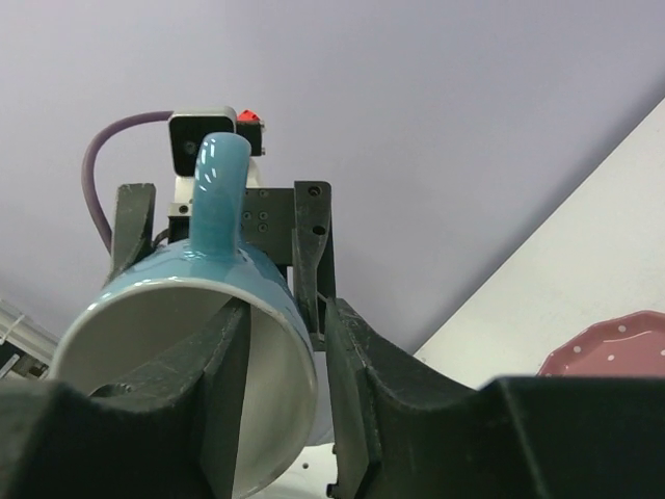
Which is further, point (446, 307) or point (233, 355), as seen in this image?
point (446, 307)

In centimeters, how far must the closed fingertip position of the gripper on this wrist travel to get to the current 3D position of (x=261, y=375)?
3.3

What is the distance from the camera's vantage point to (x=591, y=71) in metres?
0.709

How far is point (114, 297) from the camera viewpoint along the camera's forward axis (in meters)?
0.123

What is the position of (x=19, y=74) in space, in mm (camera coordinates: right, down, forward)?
(-428, -240, 577)

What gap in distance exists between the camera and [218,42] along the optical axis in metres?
0.611

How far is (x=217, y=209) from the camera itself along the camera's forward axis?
136mm

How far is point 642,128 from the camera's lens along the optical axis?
2.339 feet

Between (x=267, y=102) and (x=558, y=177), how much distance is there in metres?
0.479

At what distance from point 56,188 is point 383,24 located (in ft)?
1.737

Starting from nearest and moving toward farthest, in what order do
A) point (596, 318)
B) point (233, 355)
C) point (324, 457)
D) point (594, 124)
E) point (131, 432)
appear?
1. point (131, 432)
2. point (233, 355)
3. point (324, 457)
4. point (596, 318)
5. point (594, 124)

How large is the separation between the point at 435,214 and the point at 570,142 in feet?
0.784

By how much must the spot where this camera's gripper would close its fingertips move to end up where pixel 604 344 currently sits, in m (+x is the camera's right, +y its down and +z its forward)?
(0.291, 0.079, 0.331)

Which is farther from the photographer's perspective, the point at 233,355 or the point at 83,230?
the point at 83,230

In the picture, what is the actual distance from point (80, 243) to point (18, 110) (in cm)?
20.5

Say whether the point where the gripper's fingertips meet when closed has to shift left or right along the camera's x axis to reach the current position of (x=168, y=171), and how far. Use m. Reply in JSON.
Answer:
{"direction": "left", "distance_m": 0.224}

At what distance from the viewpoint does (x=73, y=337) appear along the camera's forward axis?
0.128m

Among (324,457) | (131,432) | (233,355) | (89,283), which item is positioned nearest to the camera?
(131,432)

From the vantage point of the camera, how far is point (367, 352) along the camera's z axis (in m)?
0.096

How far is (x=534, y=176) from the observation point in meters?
0.746

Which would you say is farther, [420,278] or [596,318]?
[420,278]

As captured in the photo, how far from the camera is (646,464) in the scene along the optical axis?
32 millimetres

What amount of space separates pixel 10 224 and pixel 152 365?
70.9cm

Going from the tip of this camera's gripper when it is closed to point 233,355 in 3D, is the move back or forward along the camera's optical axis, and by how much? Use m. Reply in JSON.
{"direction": "back", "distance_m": 0.052}

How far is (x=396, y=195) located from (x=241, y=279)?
1.978ft

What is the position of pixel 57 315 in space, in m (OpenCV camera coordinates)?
(-0.441, 0.106, 0.687)

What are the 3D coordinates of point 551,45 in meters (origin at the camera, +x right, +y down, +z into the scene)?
(0.321, -0.302, 0.687)
